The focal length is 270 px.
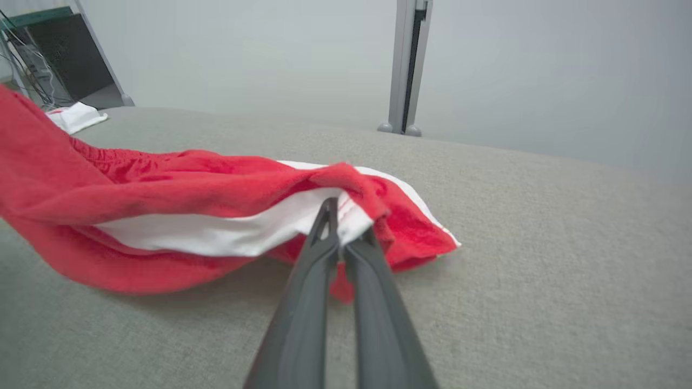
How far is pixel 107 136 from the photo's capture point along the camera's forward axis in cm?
40.1

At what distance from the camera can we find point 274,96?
0.74 meters

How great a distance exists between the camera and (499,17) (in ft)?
1.54

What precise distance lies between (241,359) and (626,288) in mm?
269

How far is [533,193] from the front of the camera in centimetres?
26.6

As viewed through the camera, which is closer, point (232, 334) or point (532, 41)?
point (232, 334)

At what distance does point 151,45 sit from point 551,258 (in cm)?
106.8

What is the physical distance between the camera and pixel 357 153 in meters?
0.33

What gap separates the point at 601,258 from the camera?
0.20 metres

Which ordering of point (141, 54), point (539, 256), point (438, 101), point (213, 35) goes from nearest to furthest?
point (539, 256) < point (438, 101) < point (213, 35) < point (141, 54)

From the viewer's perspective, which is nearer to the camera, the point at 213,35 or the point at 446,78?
the point at 446,78

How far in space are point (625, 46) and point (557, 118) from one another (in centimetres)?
15.4

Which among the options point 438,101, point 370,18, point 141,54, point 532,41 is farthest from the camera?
point 141,54

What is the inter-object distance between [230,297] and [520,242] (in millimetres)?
230

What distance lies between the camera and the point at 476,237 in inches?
8.65

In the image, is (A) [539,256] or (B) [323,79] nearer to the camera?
(A) [539,256]

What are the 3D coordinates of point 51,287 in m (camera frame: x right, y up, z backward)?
(-0.232, -0.075, -0.195)

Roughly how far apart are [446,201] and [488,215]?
38 mm

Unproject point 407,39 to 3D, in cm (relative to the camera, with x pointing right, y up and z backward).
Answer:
(13.2, 31.9, -54.8)

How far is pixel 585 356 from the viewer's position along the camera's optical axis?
14.9 centimetres

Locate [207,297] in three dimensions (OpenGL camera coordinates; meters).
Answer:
(-0.097, -0.075, -0.185)

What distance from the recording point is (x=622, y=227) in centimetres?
22.6

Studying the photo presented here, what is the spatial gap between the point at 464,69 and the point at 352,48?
0.24 metres
